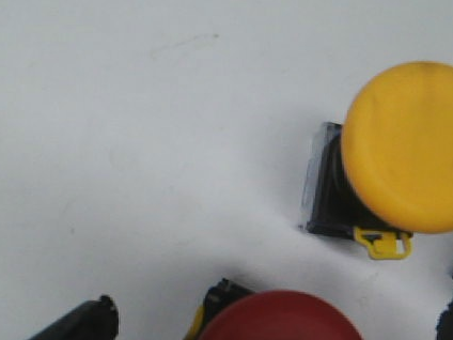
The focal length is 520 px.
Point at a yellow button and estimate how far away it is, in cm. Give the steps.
Pixel: (426, 139)
Edge pixels: (426, 62), (426, 232)
Span in the image = 232 - 62 = 170 px
Physical span ~ 3.8 cm
Distance from the camera = focal length * physical span / span in the image = 520 * 3.8 / 170 = 11.6 cm
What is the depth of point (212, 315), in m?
0.14
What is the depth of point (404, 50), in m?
0.20
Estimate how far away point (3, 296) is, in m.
0.17
